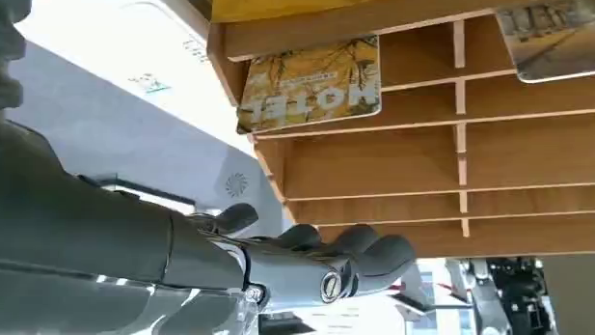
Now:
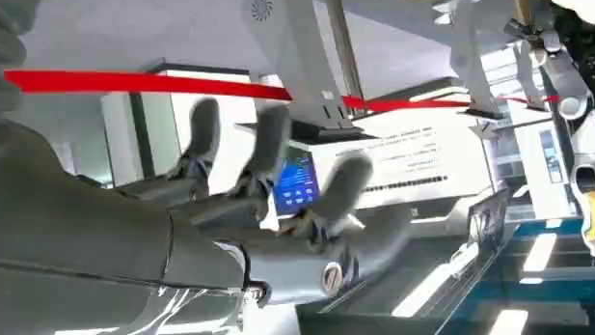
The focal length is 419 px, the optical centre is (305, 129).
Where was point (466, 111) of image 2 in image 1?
[396, 295]
